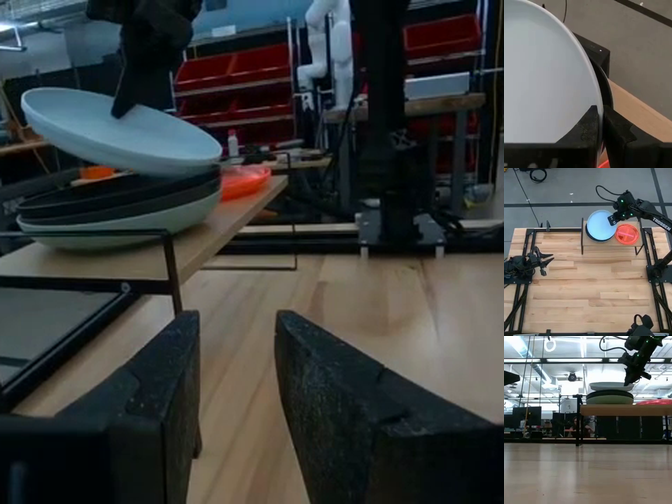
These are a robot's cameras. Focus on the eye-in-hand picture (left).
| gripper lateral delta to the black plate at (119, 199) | Left by 75 millimetres |
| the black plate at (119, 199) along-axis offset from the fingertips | 246 millimetres |
